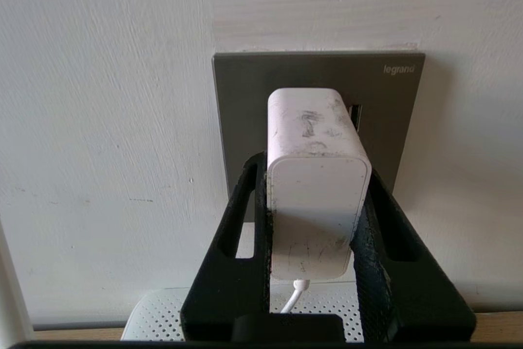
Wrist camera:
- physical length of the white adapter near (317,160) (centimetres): 7
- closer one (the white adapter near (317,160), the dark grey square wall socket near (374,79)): white adapter
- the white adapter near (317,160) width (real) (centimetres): 3
